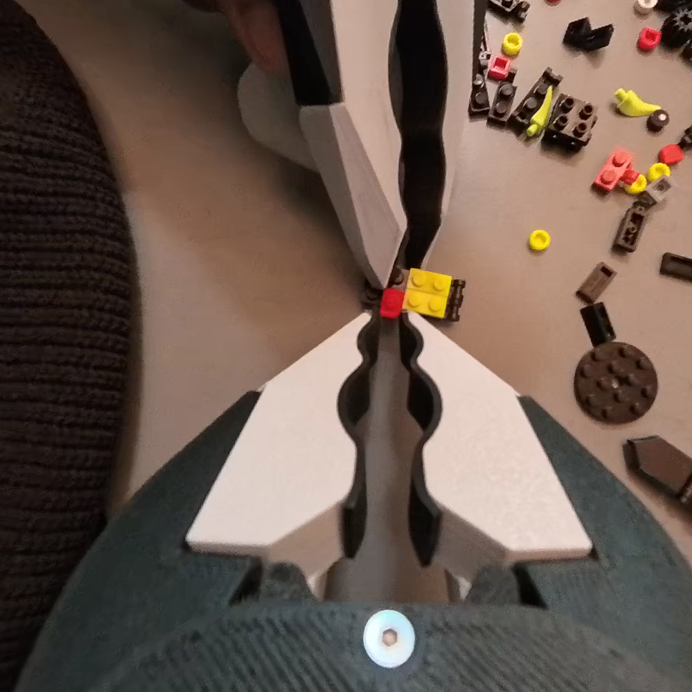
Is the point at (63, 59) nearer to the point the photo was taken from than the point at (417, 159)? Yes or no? no
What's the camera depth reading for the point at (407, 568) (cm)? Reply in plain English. The point at (407, 568) sits about 15.4 cm away.
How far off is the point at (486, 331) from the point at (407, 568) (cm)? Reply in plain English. I'd say 9.6 cm.
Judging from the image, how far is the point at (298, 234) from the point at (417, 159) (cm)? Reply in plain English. Around 5.6 cm, point to point.
